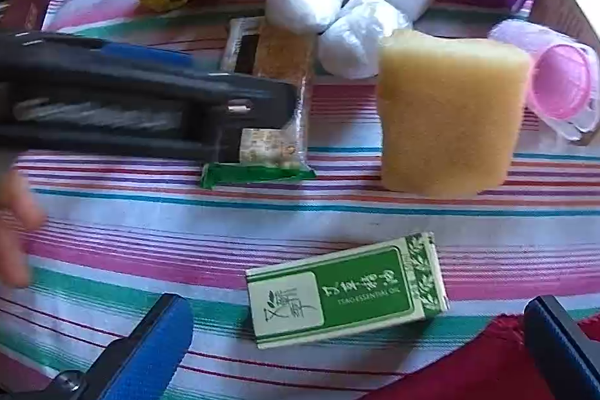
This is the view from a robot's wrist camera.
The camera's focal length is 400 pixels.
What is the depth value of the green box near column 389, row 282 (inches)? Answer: 5.4
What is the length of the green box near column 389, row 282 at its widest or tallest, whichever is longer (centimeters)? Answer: 6.9
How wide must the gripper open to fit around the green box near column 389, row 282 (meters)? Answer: 0.029
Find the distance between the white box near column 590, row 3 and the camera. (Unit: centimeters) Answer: 16.4
